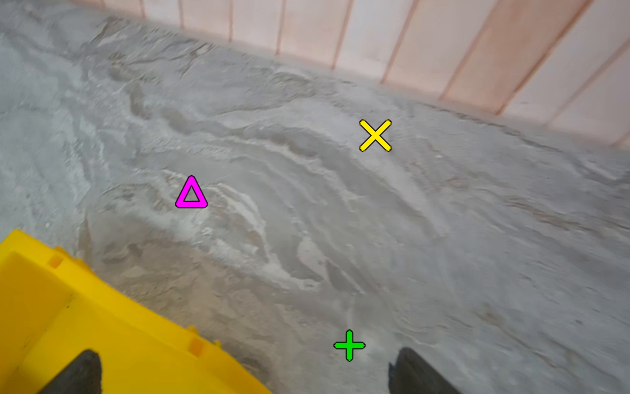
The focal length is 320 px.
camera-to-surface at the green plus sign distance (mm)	239
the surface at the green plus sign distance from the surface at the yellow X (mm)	198
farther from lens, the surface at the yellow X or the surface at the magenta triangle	surface at the yellow X
